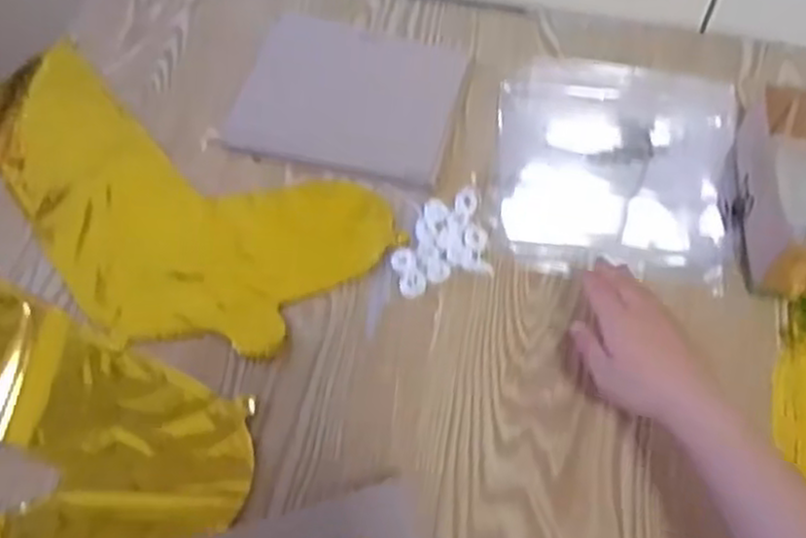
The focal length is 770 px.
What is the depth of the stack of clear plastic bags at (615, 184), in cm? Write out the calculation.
Edge pixels: (494, 170), (733, 170)
Actual span ≈ 21.3 cm
Span in pixels = 733 - 494 = 239 px
Distance from the camera = focal length · actual span / span in pixels = 770 · 21.3 / 239 = 68.6 cm
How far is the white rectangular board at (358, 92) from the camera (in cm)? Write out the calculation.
Edge pixels: (246, 77), (452, 120)
Actual span ≈ 19.4 cm
Span in pixels = √((452 - 246)² + (120 - 77)²) = 210 px
Distance from the camera = focal length · actual span / span in pixels = 770 · 19.4 / 210 = 71.1 cm
